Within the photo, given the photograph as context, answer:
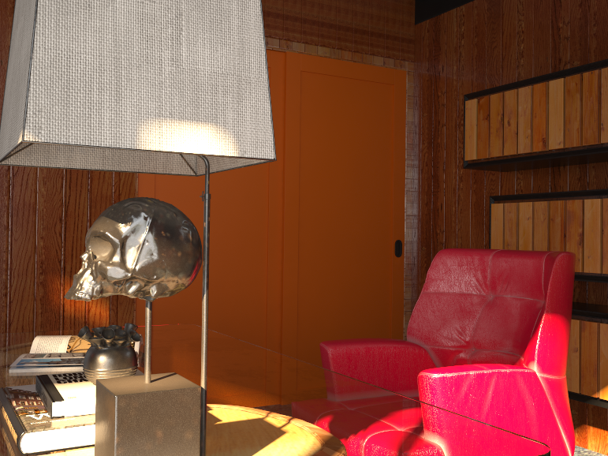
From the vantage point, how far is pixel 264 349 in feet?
7.19

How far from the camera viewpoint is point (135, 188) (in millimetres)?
3655

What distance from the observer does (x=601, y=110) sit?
9.33ft

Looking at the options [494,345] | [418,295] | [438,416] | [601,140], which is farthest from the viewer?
[418,295]

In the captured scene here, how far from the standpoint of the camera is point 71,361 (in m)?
1.87

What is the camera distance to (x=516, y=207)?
3262 mm

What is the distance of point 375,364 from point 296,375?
51cm

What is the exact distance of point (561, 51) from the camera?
3.44m

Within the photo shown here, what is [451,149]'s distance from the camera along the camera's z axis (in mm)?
4169

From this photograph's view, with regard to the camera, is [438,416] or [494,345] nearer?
[438,416]

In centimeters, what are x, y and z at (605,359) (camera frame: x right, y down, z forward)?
(123, 54, 281)

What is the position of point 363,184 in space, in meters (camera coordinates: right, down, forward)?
(0.37, -0.27, 4.35)

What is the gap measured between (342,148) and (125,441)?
3441 millimetres

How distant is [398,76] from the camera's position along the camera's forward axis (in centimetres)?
446

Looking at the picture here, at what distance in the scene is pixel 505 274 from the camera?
90.5 inches

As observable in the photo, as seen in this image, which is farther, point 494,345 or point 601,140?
point 601,140

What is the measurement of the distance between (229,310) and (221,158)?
291 cm

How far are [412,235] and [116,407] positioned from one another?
368 cm

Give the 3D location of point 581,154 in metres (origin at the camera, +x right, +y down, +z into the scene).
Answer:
(1.19, -0.32, 2.95)

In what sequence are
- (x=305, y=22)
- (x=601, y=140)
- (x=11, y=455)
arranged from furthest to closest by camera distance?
1. (x=305, y=22)
2. (x=601, y=140)
3. (x=11, y=455)

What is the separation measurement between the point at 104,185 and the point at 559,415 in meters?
2.50

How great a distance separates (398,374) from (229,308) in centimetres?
183

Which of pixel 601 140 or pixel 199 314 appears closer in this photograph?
pixel 601 140
